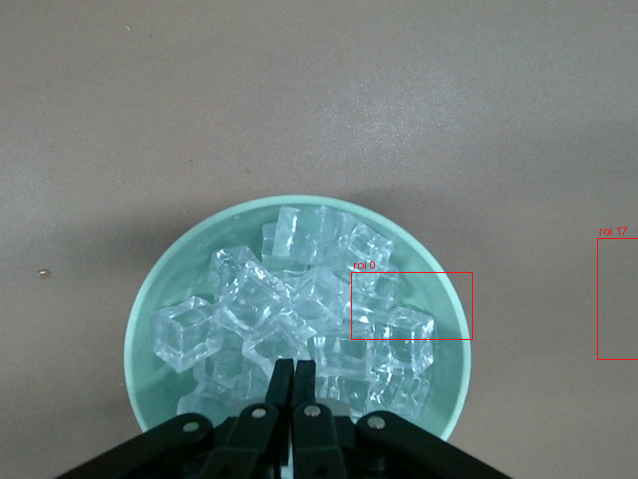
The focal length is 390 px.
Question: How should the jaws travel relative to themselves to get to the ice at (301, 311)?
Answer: I'd say 0.1 inches to the right, 1.2 inches up and 0.2 inches forward.

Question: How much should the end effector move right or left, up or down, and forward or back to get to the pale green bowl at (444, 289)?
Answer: Looks like 2.4 inches to the right, 1.6 inches up and 0.2 inches back.

